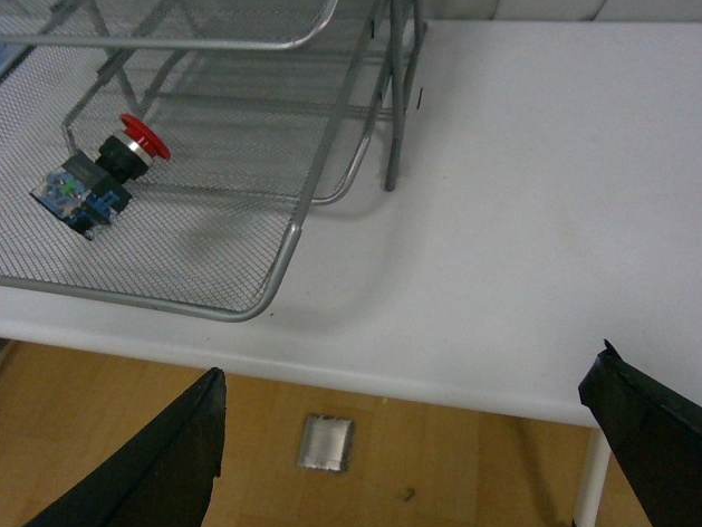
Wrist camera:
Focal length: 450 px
Is the point at column 491, row 102 nearer the camera than the wooden floor located at column 467, row 465, or is it the reverse?
point at column 491, row 102

distance from camera to the point at column 193, row 72? Answer in inches. Number only.
19.0

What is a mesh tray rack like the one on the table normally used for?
It is normally used for holding and organising papers or small items.

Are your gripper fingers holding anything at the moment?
No, my gripper fingers are apart with nothing between them.

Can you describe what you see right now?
I see a white table with a silver wire mesh rack holding a red-topped push button, with a wooden floor below on which a small silvery square lies, and two dark gripper fingers at the edges of the view.

Is the point at column 321, row 497 at less than 50 inches from the camera? True or false?
true

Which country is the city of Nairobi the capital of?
Nairobi is the capital of Kenya.

